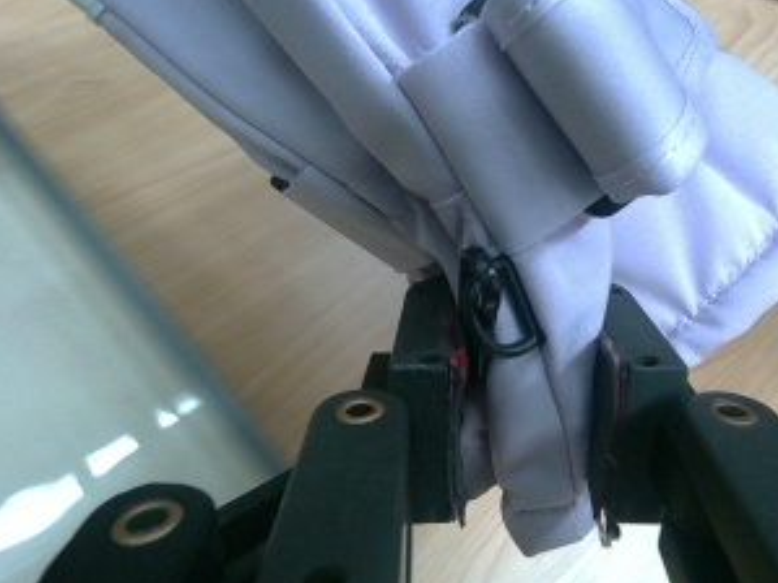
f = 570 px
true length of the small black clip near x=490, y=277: 0.016 meters.
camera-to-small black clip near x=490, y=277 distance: 0.083 meters.
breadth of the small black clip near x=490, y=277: 0.011 meters.
